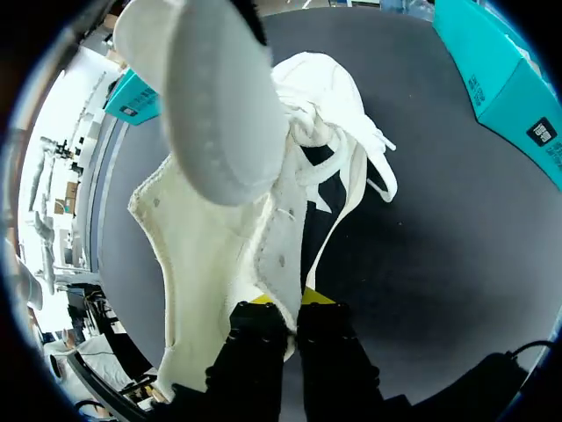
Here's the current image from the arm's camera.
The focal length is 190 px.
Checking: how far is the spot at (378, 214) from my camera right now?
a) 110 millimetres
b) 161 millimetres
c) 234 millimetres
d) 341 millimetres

b) 161 millimetres

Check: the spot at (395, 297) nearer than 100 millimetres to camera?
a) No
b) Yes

a) No

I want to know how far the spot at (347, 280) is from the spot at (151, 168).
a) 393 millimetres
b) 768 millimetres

a) 393 millimetres

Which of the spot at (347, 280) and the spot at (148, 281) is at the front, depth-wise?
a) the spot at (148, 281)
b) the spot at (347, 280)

b) the spot at (347, 280)

